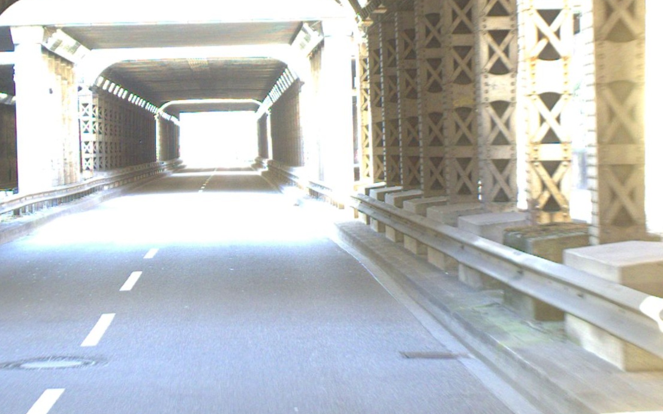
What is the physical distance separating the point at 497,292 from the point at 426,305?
5.44ft

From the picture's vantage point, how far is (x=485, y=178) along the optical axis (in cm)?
2440

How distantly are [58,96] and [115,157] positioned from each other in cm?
2409

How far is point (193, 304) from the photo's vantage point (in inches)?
785

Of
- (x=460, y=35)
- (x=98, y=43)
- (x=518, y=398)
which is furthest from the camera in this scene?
(x=98, y=43)

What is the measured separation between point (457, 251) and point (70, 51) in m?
34.4

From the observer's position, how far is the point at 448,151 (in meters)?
27.7

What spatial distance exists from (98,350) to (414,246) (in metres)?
11.0

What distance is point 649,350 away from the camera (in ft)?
39.8

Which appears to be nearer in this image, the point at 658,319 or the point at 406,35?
the point at 658,319

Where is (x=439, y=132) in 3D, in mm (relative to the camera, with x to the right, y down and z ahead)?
(1626, -1114, 31129)

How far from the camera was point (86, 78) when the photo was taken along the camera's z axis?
61357 mm

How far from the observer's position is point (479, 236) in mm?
19506

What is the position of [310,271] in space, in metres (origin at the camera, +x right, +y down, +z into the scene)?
(-0.25, 0.76, 24.30)

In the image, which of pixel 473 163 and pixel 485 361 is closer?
pixel 485 361

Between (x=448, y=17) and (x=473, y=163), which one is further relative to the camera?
(x=448, y=17)

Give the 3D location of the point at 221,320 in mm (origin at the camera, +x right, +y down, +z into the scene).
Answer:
(-974, 999, 18135)

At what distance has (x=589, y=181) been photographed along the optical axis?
17880 millimetres

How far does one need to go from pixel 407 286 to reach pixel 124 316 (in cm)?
427

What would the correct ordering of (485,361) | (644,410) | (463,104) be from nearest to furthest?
(644,410), (485,361), (463,104)

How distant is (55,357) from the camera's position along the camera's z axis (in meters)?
15.3

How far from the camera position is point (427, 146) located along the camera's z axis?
31.0m

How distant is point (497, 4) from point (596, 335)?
796 cm
